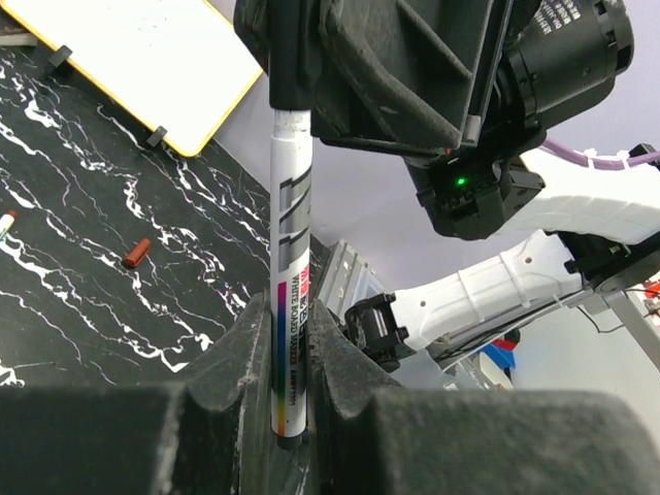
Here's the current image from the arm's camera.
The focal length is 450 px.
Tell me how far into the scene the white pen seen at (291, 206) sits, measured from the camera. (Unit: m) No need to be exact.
0.11 m.
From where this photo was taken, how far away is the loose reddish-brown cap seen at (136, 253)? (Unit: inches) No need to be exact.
19 in.
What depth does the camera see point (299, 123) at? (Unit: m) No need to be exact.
0.10 m.
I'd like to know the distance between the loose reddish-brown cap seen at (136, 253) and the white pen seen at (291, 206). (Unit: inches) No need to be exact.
17 in.
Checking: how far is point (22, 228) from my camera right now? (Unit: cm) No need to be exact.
41 cm.
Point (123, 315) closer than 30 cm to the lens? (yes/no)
No.
